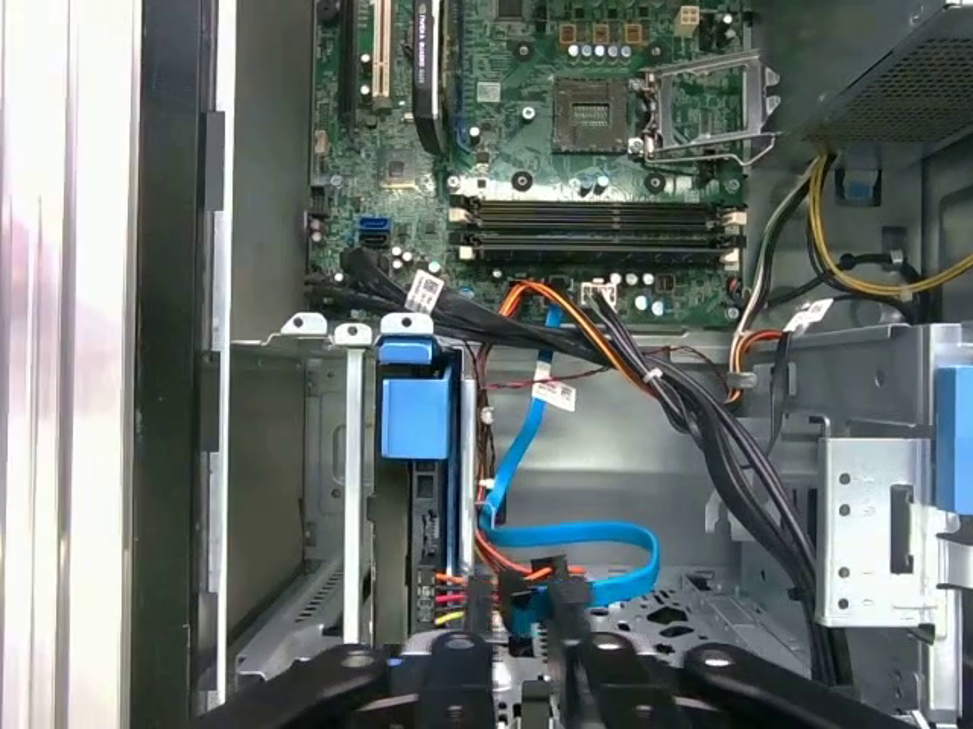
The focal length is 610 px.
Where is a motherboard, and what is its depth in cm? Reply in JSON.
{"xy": [502, 143], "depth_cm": 34.2}
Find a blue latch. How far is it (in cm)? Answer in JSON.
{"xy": [953, 380], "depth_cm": 18.5}
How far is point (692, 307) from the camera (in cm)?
34.0
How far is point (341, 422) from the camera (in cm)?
35.7
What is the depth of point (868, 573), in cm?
19.2
